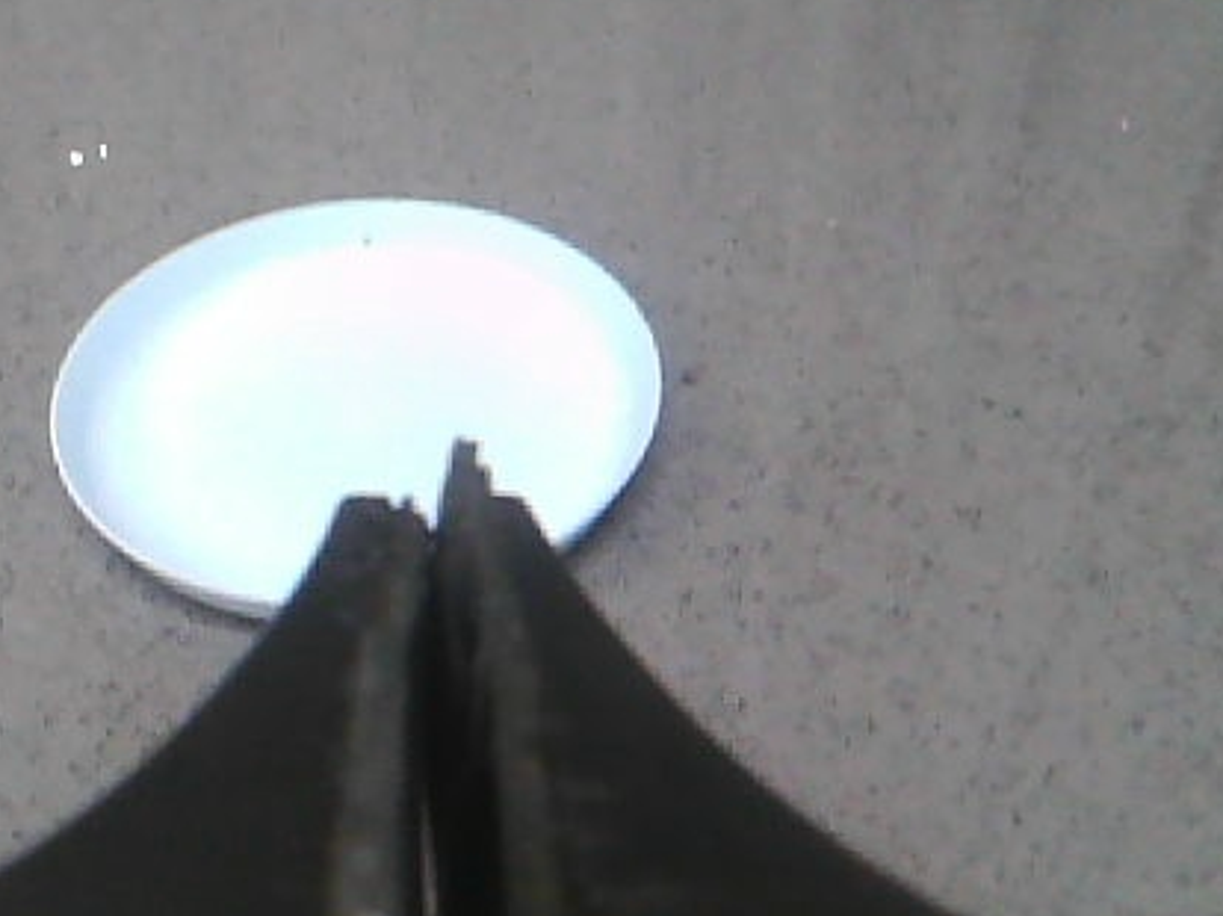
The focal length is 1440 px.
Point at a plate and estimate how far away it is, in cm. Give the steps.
Location: (296, 364)
Opposite edges: (56, 461), (649, 326)
Apparent size = sqrt((649 - 56)**2 + (461 - 326)**2) = 608 px
Actual size ~ 18.4 cm
Distance = focal length * actual size / apparent size = 1440 * 18.4 / 608 = 43.6 cm
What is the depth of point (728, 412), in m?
0.451
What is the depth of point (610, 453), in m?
0.424
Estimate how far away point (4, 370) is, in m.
0.482
